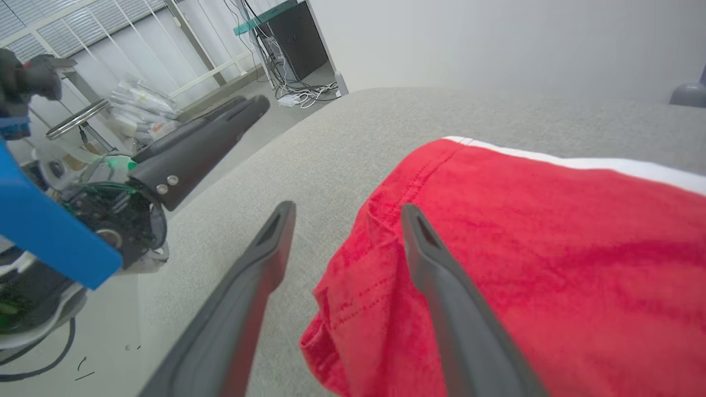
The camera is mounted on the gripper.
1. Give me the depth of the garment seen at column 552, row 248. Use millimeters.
approx. 103 mm
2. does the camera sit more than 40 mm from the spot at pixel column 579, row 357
yes
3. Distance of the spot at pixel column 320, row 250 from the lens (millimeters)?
approx. 229 mm
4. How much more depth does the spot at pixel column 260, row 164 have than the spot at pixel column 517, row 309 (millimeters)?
approx. 313 mm
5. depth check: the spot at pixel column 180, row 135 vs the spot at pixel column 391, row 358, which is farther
the spot at pixel column 180, row 135
